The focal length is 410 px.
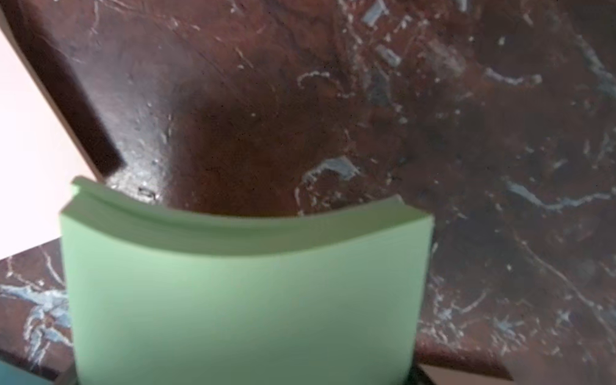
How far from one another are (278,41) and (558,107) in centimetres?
8.3

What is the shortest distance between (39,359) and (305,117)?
4.87 inches

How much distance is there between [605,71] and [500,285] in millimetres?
66

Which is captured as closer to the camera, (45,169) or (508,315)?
(45,169)

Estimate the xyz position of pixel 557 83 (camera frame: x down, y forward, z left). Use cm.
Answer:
(-3.0, 12.8, -6.9)

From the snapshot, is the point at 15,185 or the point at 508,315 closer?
the point at 15,185

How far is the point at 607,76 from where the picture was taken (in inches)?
5.06

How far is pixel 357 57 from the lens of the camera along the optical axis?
11.9 centimetres

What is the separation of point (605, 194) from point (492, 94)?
1.81 inches

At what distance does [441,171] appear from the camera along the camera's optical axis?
0.13 metres

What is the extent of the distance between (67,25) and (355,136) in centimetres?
9.1

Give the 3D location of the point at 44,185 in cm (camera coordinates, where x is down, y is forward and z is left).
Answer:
(-0.2, 11.2, 7.8)

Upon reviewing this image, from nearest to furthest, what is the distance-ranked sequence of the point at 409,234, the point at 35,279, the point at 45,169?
the point at 409,234 → the point at 45,169 → the point at 35,279

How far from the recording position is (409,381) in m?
0.09

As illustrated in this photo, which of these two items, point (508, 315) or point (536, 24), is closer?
point (536, 24)

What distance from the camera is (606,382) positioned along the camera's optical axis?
163 mm

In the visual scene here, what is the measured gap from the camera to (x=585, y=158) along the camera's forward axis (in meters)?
0.14

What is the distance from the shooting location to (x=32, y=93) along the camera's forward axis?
0.10 metres

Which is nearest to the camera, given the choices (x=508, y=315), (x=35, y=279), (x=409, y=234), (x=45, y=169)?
(x=409, y=234)

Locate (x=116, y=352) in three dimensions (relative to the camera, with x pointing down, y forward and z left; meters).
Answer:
(0.028, 0.076, 0.036)

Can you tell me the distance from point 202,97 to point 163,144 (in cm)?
1.9

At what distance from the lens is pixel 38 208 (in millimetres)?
114

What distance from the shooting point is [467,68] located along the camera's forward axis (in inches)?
4.87
